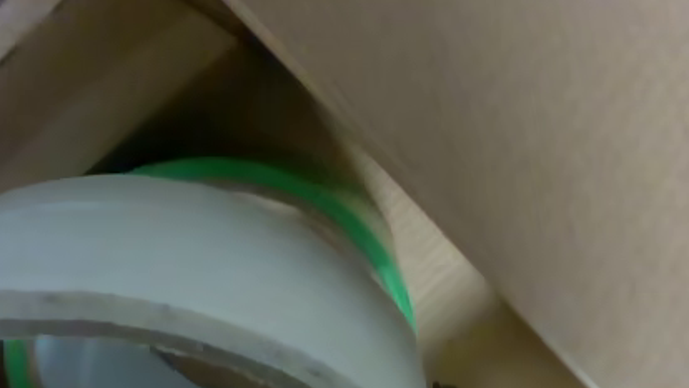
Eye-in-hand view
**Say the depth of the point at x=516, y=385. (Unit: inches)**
Close to 7.0 in.

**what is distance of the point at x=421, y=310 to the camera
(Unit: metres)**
The depth is 0.174 m.

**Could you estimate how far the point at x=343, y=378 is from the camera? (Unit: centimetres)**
6.7 cm from the camera.

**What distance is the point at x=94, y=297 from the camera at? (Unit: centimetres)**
About 6.1 cm from the camera.

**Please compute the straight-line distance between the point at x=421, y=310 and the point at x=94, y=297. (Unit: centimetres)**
Looks like 12.7 cm.

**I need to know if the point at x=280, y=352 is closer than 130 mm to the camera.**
Yes

